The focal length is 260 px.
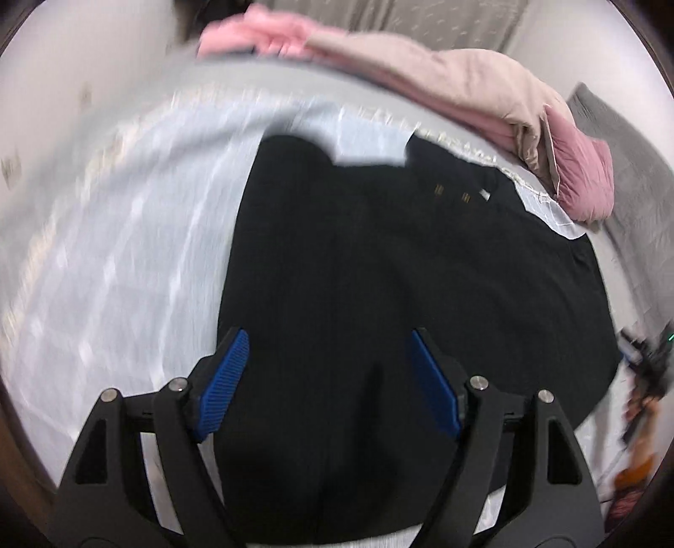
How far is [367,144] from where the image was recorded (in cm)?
35.5

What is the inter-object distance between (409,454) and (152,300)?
204 millimetres

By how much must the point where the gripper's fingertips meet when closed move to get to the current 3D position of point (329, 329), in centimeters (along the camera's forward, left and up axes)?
(3.3, -0.1, -0.4)

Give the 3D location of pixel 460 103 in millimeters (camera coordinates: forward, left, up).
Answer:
(518, -355, 441)

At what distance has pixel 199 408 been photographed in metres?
0.062

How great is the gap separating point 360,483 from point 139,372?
0.155 meters

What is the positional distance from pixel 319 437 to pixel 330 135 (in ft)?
1.190

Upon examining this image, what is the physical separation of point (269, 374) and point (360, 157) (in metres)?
0.293

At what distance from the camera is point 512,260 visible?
0.250 metres

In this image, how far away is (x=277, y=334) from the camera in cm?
15.2

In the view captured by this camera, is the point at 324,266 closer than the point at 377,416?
No

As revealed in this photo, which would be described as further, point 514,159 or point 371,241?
point 514,159

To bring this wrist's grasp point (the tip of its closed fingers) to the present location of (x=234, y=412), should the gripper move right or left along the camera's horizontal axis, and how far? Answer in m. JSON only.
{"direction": "left", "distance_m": 0.050}

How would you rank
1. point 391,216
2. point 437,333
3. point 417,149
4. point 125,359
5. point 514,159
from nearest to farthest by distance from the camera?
1. point 125,359
2. point 437,333
3. point 391,216
4. point 417,149
5. point 514,159

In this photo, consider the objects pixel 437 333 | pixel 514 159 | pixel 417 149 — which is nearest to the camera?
pixel 437 333

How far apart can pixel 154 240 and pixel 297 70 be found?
57.4cm

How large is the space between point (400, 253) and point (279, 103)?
12.66 inches

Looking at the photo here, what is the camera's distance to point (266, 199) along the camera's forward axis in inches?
8.29

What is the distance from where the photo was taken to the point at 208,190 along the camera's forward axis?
8.78 inches

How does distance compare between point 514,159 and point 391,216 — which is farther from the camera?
point 514,159

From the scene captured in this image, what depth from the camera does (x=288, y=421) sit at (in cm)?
12.5

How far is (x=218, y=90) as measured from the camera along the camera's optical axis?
0.354 m

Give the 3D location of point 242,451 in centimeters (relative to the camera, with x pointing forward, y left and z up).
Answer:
(10.8, 4.6, -9.7)

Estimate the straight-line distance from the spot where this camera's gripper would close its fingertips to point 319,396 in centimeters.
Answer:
4.0

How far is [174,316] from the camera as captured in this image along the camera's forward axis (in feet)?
0.511

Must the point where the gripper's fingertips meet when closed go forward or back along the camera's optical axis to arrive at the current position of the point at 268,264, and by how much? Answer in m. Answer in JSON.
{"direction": "forward", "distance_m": 0.046}

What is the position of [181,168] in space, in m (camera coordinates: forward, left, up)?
(0.229, 0.155, 0.108)
